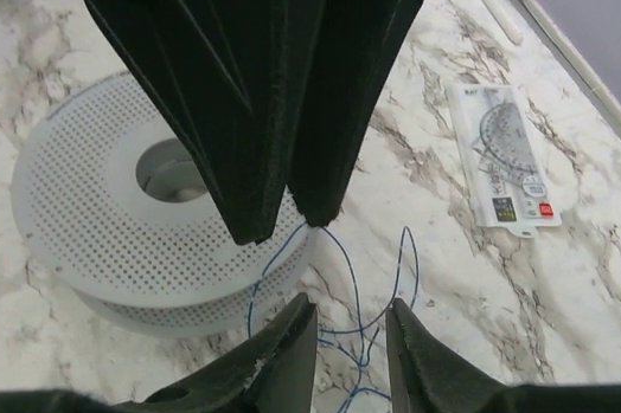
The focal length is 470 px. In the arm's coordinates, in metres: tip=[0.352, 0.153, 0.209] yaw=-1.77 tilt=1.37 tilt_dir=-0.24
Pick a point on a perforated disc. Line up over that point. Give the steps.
Perforated disc: pixel (115, 211)
Where the gripper would land: (307, 411)
Gap right in the image ≈ -0.132 m
Gap up in the image ≈ 0.107 m
Image right, in the arm's axes = (cos(yaw), sin(yaw)) = (cos(-1.77), sin(-1.77)) = (-0.198, -0.980)
Image up, in the arm's axes = (-sin(yaw), cos(yaw)) = (0.980, -0.198)
Move = gap right * image right + gap up * image up = -0.132 * (-0.198, -0.980) + 0.107 * (0.980, -0.198) = (0.131, 0.108) m
New position = tip + move = (0.352, 0.153) + (0.131, 0.108) = (0.483, 0.261) m
Length of the move = sqrt(0.131^2 + 0.108^2) = 0.170 m
Lined up before the move (within 0.02 m)? 0.170 >= 0.02, so no
